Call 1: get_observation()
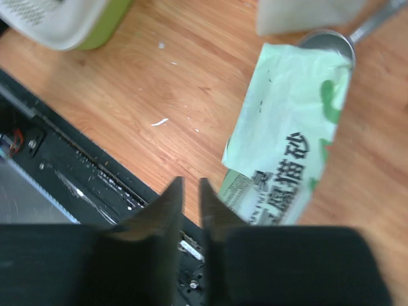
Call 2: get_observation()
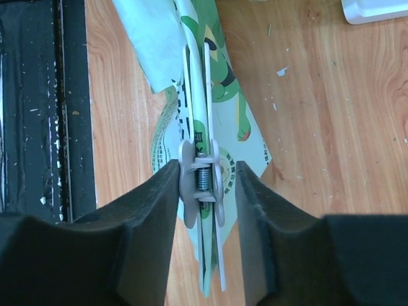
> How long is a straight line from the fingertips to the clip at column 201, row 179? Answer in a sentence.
The gap from the gripper tips to the clip at column 201, row 179 is around 0.3 inches.
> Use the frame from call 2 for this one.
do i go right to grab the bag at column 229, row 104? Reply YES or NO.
YES
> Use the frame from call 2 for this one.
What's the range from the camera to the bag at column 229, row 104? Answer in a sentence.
Looking through the camera, the bag at column 229, row 104 is about 7.5 inches away.
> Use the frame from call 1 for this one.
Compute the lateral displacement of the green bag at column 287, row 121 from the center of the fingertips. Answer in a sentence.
Relative to the jaws, the side-to-side position of the green bag at column 287, row 121 is 3.8 inches to the right.
